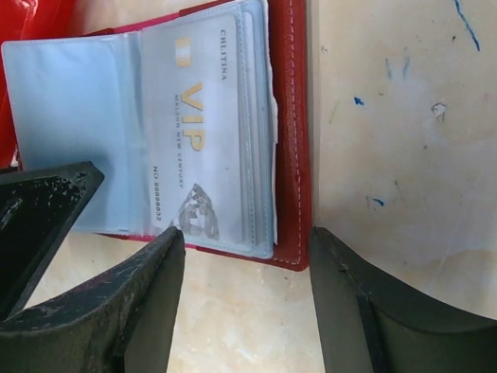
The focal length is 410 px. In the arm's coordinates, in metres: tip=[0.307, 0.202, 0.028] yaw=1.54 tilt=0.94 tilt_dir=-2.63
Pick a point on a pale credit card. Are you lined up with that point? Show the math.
Pale credit card: pixel (190, 100)
Where the gripper would land, going straight down: (259, 231)
Offset right in the image ~ -0.033 m
Offset up in the image ~ 0.050 m
Image right, in the arm's axes = (cos(yaw), sin(yaw)) = (cos(1.54), sin(1.54)) = (0.031, 1.000)
Image up, in the arm's axes = (-sin(yaw), cos(yaw)) = (-1.000, 0.031)
Move = offset right * image right + offset up * image up = -0.033 * (0.031, 1.000) + 0.050 * (-1.000, 0.031) = (-0.051, -0.031) m
Target = tip + move = (0.307, 0.202) + (-0.051, -0.031) = (0.256, 0.171) m
Length of the move = sqrt((-0.051)**2 + (-0.031)**2) = 0.060 m
Lined up (within 0.02 m)? 0.060 >= 0.02, so no
